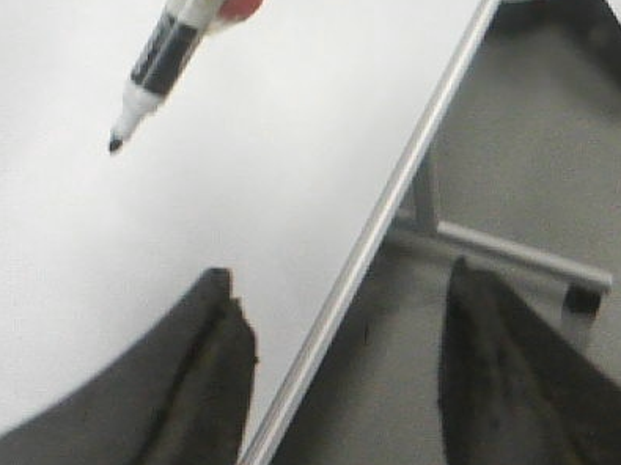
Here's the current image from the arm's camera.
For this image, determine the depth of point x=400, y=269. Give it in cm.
137.4 cm from the camera.
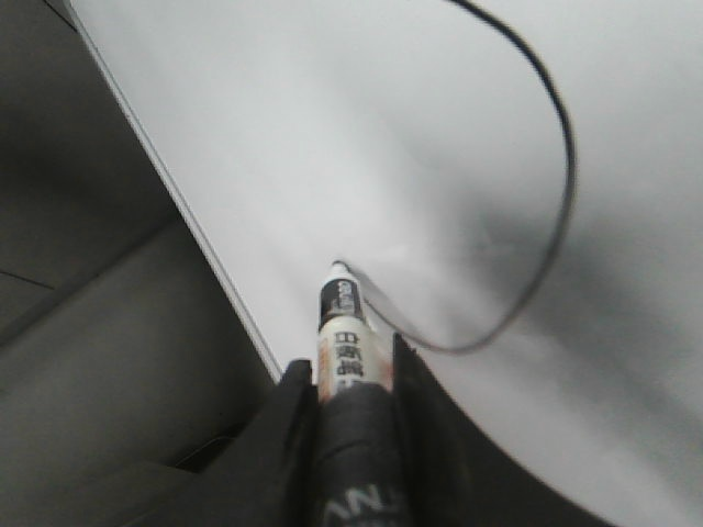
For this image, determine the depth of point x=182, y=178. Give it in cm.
37.8 cm from the camera.
